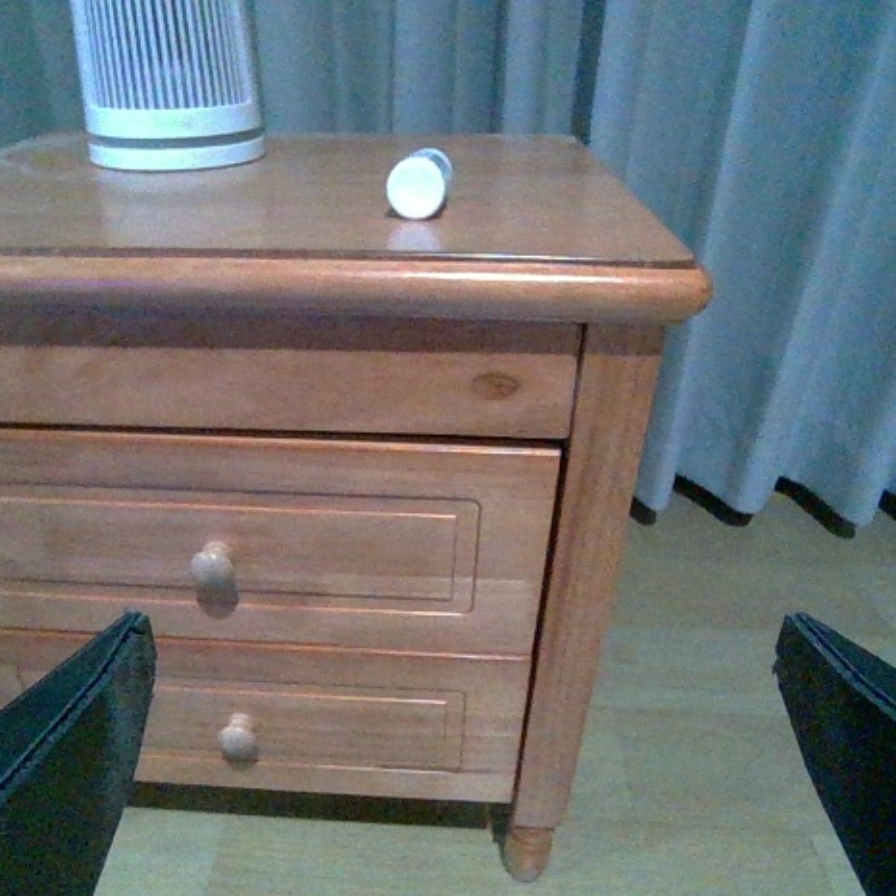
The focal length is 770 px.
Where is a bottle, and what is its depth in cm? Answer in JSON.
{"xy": [420, 181], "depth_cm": 37.7}
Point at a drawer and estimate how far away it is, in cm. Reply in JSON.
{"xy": [216, 539], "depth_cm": 43.0}
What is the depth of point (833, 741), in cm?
8.9
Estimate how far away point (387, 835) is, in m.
0.65
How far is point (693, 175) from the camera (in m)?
0.81
